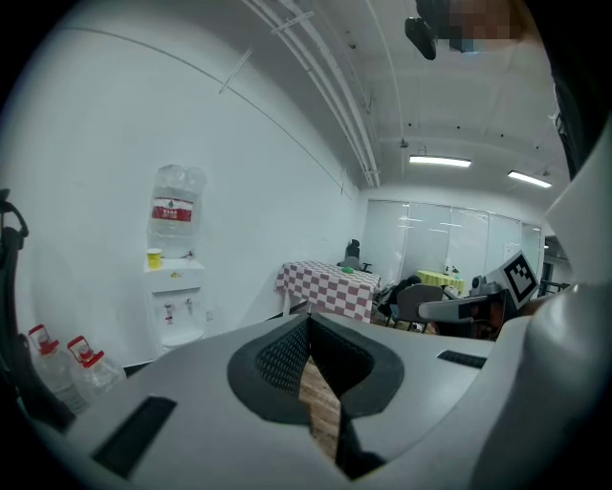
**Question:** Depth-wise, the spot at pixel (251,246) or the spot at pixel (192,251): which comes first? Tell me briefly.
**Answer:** Should be the spot at pixel (192,251).

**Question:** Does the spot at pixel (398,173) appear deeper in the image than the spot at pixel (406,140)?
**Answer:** Yes.

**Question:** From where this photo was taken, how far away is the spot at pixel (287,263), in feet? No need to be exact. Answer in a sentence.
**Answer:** I'd estimate 5 feet.

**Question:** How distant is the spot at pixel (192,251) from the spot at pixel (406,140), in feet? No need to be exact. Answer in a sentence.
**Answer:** It's about 13 feet.

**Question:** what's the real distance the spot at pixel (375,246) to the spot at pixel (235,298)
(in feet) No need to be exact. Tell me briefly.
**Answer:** About 11 feet, straight-line.

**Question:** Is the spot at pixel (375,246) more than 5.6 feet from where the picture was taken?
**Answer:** Yes.

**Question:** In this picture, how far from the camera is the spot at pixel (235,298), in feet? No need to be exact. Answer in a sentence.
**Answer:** I'd say 4 feet.

